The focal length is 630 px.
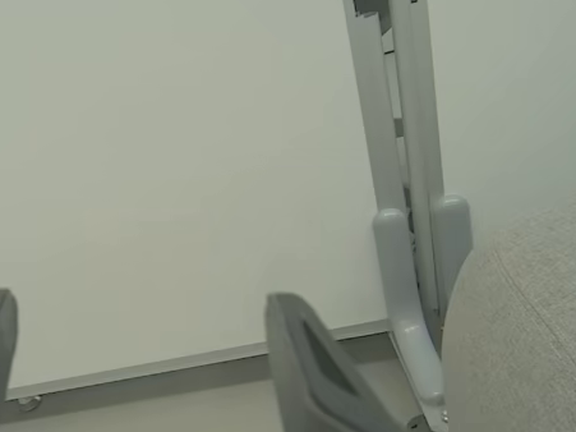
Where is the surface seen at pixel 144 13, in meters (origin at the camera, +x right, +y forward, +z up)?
(-0.157, 0.696, 0.226)

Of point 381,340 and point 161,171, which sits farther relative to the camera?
point 381,340

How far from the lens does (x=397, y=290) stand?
845 mm

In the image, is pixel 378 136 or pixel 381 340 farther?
pixel 381 340

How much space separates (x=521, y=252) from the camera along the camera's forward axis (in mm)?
499

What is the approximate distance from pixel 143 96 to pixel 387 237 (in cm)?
33.9

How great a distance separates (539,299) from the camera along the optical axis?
44.9cm

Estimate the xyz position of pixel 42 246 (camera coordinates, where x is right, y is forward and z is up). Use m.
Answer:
(-0.322, 0.790, -0.039)

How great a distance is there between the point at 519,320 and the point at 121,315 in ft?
1.78

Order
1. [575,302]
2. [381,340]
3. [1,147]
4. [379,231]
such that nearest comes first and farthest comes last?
[575,302] → [1,147] → [379,231] → [381,340]

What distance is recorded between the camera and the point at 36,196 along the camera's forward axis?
0.76 meters

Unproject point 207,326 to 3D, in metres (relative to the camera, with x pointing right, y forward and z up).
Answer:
(-0.109, 0.861, -0.153)

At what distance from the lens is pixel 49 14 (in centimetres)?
68.1

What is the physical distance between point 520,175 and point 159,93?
42.4 centimetres

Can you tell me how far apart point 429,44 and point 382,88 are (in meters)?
0.06

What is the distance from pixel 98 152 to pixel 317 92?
26.5 centimetres

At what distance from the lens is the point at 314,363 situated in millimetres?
98

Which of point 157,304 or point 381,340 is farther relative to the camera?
point 381,340

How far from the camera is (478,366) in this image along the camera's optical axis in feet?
1.59

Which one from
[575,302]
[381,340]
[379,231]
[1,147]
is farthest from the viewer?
[381,340]

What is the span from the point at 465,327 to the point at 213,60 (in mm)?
394

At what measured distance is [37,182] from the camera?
29.72 inches

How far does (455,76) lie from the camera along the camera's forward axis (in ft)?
2.50
